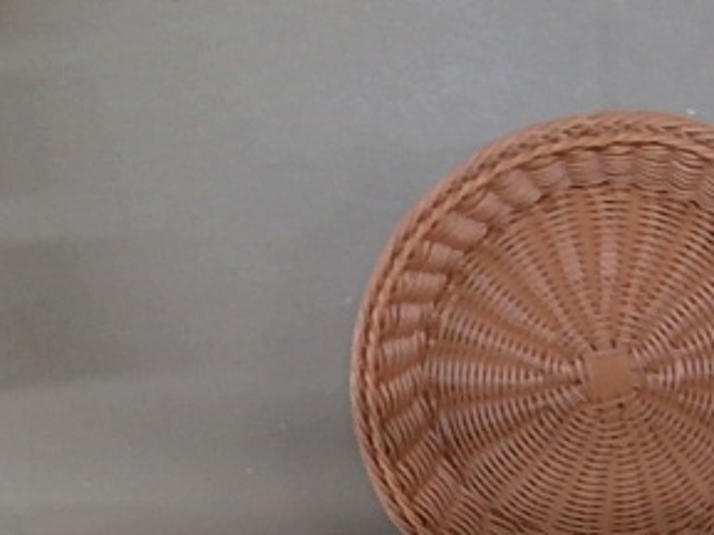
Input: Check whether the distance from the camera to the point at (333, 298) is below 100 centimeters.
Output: Yes.
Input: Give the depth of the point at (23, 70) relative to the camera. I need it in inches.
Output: It's about 24.2 inches away.
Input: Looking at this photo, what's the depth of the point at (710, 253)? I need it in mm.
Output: Maybe 534 millimeters.
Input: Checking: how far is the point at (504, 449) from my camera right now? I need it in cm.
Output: Approximately 56.5 centimeters.
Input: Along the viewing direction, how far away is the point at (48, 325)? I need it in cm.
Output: Close to 62.3 centimeters.
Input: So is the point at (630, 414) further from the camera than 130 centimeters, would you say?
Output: No.
